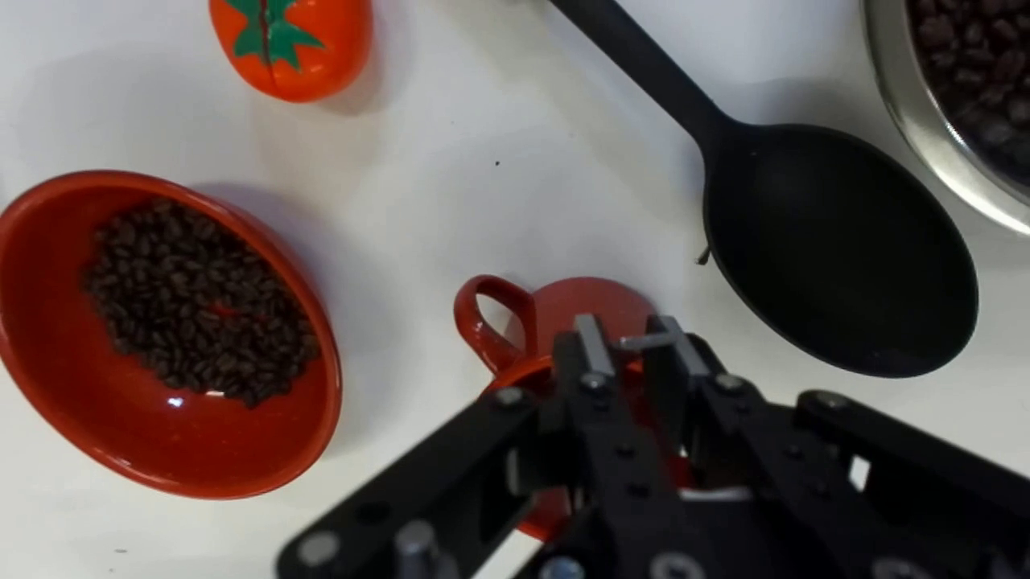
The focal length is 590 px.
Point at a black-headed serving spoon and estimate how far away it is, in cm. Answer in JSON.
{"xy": [837, 240], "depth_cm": 21.8}
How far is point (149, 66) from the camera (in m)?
0.256
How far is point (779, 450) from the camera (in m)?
0.099
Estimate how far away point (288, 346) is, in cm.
29.4
